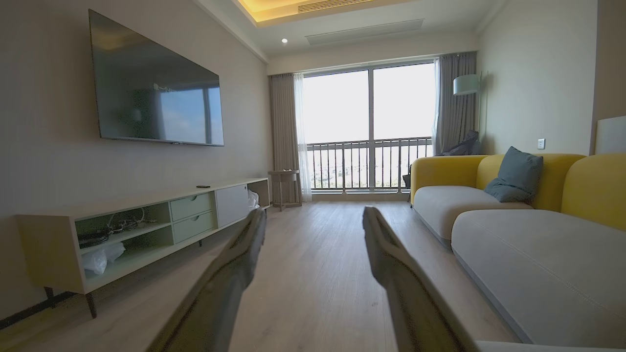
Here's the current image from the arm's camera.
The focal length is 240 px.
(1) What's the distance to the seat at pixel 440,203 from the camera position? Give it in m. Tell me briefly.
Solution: The camera sees the seat at pixel 440,203 at a depth of 1.77 m.
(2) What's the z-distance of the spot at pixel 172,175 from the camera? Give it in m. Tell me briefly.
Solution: The depth of the spot at pixel 172,175 is 1.92 m.
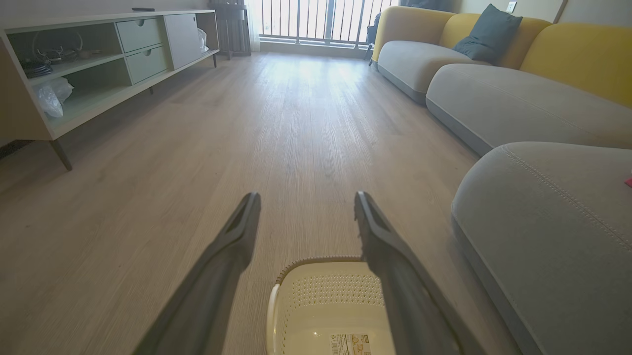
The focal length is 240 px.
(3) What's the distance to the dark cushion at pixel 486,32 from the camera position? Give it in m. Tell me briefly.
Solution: The camera sees the dark cushion at pixel 486,32 at a depth of 1.66 m.
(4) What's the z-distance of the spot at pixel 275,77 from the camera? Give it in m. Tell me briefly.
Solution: The depth of the spot at pixel 275,77 is 2.20 m.
